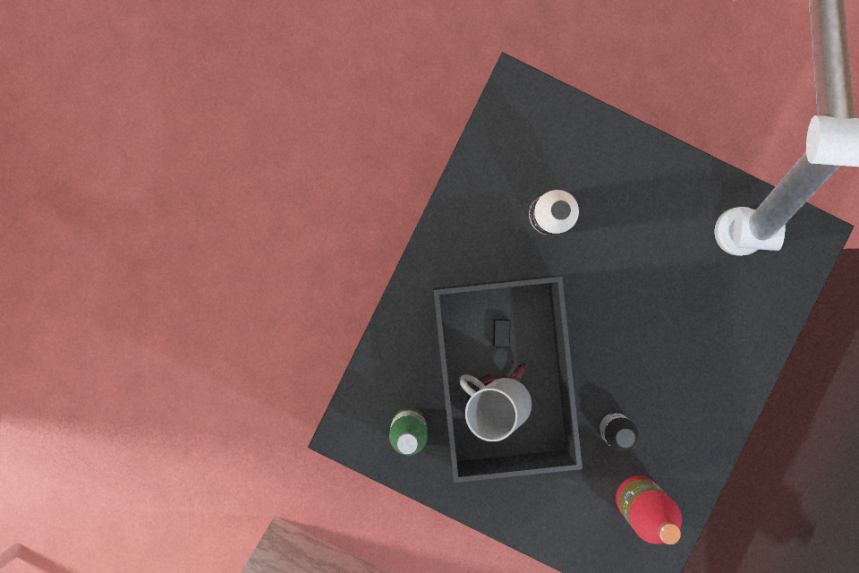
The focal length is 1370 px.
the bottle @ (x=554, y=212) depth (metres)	2.08
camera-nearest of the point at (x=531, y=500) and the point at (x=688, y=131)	point at (x=531, y=500)
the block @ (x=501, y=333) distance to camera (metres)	2.26
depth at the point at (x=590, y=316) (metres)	2.29
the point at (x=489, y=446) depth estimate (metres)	2.29
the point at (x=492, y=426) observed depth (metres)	2.18
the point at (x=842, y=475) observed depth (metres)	2.09
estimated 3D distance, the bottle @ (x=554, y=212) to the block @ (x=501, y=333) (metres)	0.27
